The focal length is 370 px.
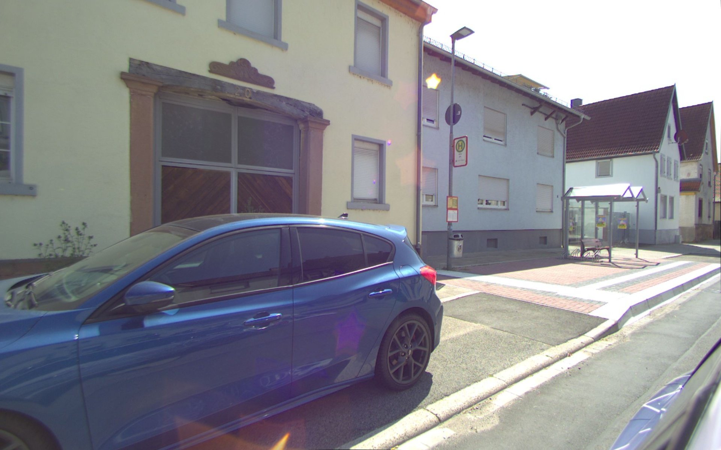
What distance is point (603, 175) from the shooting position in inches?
1038

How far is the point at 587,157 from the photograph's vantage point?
88.6 ft

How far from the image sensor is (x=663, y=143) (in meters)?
23.3

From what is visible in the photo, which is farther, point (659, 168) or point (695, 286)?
point (659, 168)

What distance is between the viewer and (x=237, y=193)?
7.16 meters

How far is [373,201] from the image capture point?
922 centimetres

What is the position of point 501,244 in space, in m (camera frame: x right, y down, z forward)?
(6.34, 0.98, 16.17)

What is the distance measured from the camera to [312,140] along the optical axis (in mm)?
7725

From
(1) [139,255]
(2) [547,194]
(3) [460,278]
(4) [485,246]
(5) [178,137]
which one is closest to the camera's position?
(1) [139,255]

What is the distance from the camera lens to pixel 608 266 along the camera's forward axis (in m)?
11.4

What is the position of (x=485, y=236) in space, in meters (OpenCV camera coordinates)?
(5.37, 0.61, 15.39)

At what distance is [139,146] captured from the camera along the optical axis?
5.80 metres

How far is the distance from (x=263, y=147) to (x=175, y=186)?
1831 millimetres

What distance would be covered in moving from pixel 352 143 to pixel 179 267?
5771mm

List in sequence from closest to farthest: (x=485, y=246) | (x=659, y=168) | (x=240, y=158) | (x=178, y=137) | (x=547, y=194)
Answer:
(x=178, y=137)
(x=240, y=158)
(x=485, y=246)
(x=547, y=194)
(x=659, y=168)

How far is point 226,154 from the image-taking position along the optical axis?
702cm

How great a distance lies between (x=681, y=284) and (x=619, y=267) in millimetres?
2777

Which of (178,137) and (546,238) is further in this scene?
(546,238)

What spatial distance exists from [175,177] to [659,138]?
28.8 m

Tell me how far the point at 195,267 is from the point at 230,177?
4297 millimetres

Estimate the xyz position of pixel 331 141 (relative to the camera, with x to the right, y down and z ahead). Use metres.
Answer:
(-0.54, -1.67, 8.12)

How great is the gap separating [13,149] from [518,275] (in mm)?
9791

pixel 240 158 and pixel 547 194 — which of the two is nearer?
pixel 240 158
